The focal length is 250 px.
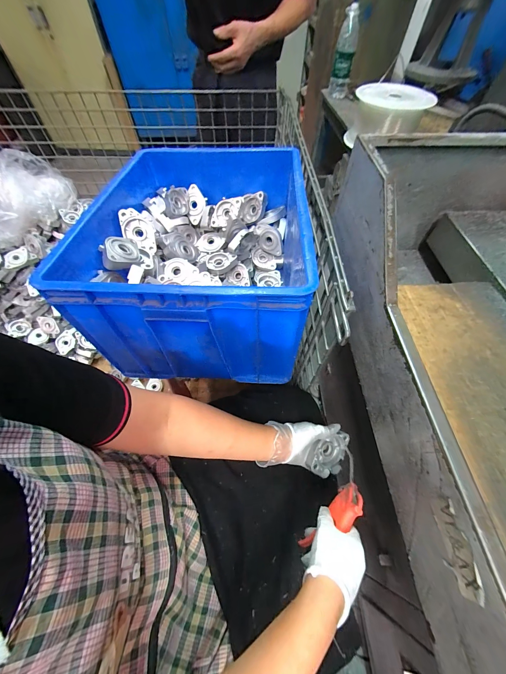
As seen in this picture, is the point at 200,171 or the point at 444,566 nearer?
the point at 444,566

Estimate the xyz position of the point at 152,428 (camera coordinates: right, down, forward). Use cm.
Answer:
(-13.6, 12.4, 33.8)

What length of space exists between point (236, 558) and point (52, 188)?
1.377 m

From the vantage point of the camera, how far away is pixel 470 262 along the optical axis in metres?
0.485

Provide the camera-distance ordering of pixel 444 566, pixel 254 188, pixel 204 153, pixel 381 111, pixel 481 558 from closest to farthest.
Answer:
pixel 481 558 < pixel 444 566 < pixel 204 153 < pixel 254 188 < pixel 381 111

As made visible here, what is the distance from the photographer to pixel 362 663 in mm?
736

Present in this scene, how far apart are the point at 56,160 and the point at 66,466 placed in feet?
4.314

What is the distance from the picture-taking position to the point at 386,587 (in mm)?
558

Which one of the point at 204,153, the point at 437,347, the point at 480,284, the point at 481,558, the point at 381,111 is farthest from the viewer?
the point at 381,111

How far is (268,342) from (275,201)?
0.526m

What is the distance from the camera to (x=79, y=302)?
376 millimetres

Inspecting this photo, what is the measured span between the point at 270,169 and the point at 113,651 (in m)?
0.877

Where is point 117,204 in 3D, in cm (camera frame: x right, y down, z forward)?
(-29.3, -28.6, 54.2)

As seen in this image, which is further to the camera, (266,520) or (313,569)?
(266,520)

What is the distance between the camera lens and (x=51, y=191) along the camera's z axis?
1017 millimetres

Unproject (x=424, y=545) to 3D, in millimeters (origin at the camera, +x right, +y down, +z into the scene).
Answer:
(200, 243, 291)

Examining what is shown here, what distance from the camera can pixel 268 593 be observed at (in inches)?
15.56

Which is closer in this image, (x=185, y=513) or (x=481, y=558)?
(x=481, y=558)

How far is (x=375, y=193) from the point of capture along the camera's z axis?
0.392m

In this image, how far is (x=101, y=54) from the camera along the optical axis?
1.740 meters

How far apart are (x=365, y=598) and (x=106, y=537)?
2.547ft

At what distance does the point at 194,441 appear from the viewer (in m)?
0.374

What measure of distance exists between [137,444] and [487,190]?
33.09 inches
